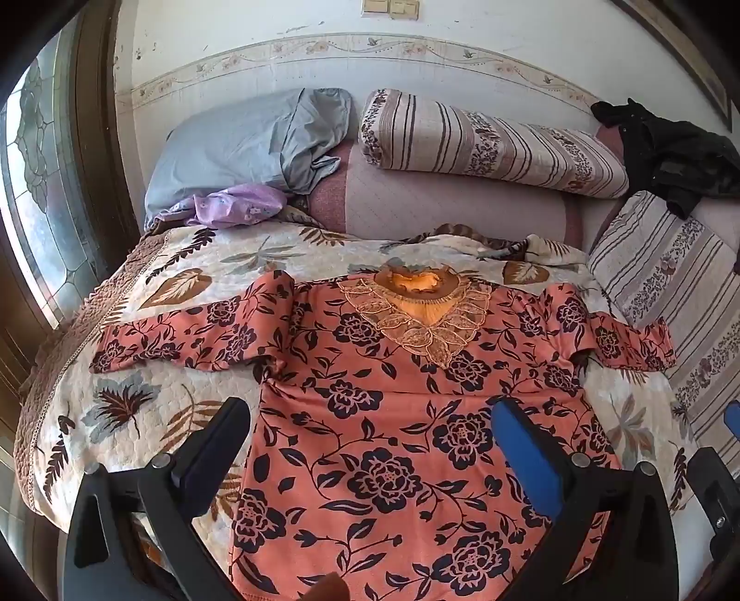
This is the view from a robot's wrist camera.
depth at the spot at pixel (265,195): 59.6 centimetres
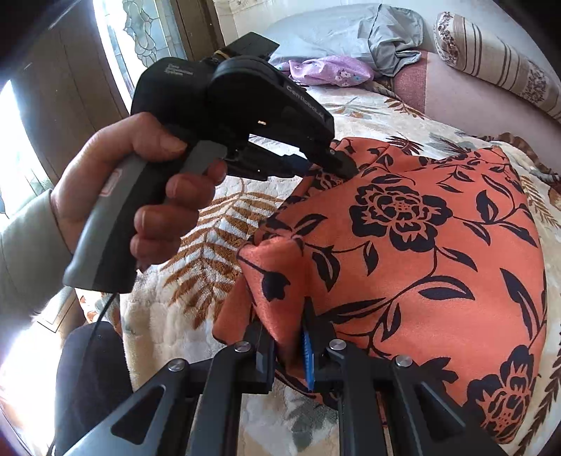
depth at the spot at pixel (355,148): 20.5 centimetres
